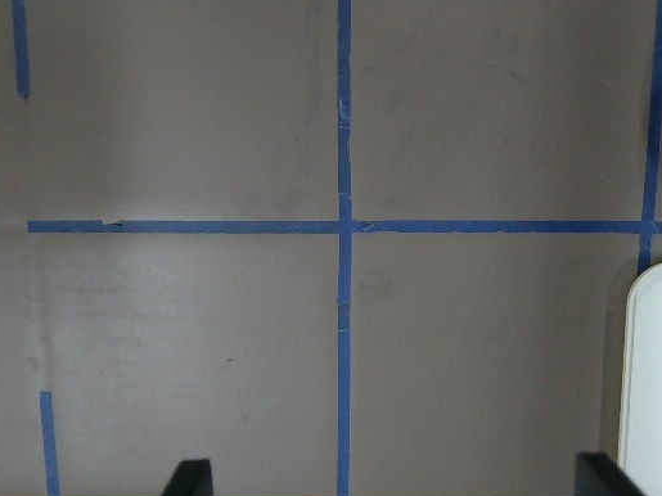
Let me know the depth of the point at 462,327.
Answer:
48 cm
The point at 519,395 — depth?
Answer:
49 cm
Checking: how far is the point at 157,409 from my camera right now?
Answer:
50 cm
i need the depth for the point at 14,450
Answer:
51 cm
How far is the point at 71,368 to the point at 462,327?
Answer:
32 cm
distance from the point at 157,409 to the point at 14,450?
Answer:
13 cm
